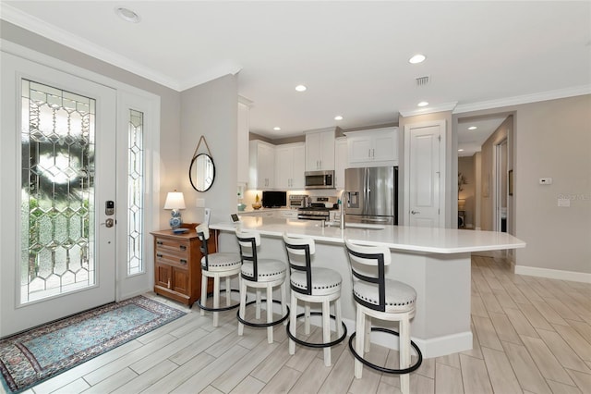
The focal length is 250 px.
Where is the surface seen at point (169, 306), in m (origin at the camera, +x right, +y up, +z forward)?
(-1.40, -1.22, 2.74)

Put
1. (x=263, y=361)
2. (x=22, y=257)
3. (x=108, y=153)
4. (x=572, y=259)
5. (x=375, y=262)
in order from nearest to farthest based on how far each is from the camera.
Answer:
(x=375, y=262)
(x=263, y=361)
(x=22, y=257)
(x=108, y=153)
(x=572, y=259)

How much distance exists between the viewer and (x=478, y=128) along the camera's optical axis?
5270 millimetres

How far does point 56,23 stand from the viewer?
221 cm

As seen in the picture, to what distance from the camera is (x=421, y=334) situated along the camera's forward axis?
1.94 m

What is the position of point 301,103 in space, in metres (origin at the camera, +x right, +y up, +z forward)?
(0.10, 1.55, 4.06)

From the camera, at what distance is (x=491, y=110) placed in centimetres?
405

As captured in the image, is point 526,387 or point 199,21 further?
point 199,21

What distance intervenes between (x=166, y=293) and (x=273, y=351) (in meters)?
1.65

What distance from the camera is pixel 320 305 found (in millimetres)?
2361

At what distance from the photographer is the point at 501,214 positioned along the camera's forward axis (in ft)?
17.3

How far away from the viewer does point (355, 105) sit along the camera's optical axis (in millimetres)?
4199

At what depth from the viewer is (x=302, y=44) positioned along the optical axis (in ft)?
8.14

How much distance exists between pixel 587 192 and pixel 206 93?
17.9ft

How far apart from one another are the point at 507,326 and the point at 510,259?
9.14 ft

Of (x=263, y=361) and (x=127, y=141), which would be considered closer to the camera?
(x=263, y=361)

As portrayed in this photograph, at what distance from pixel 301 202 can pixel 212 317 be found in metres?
3.89

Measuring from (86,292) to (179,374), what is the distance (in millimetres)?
1633

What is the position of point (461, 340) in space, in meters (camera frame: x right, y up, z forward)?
(1.34, -1.16, 1.99)

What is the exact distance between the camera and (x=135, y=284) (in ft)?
9.81

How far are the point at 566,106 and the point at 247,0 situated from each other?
15.4 feet

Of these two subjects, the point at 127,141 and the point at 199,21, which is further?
the point at 127,141

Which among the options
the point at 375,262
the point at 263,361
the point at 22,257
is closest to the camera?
the point at 375,262
